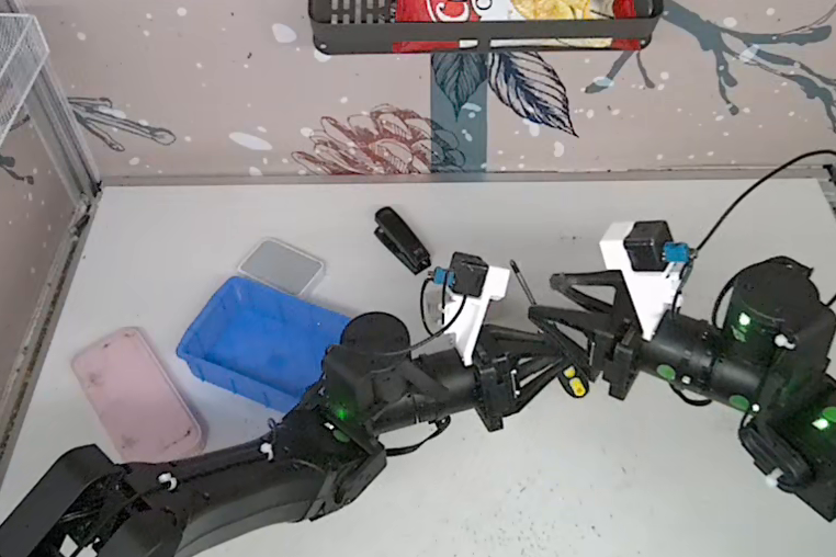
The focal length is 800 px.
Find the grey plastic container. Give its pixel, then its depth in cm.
(280, 263), 111.2 cm
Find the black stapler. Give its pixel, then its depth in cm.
(411, 253), 110.7 cm
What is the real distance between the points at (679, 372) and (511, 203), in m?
0.628
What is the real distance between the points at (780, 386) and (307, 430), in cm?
36.4
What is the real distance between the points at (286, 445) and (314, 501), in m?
0.048
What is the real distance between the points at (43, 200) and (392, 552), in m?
0.724
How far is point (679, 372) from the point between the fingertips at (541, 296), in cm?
13.7
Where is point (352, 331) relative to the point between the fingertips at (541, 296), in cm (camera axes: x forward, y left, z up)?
-6.7, 16.2, -2.4
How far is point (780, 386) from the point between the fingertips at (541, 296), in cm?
21.5
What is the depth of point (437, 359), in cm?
70.8
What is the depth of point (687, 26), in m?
1.091
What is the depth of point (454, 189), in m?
1.265
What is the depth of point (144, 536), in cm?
45.4
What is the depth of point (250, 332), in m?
1.059
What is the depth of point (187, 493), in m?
0.508
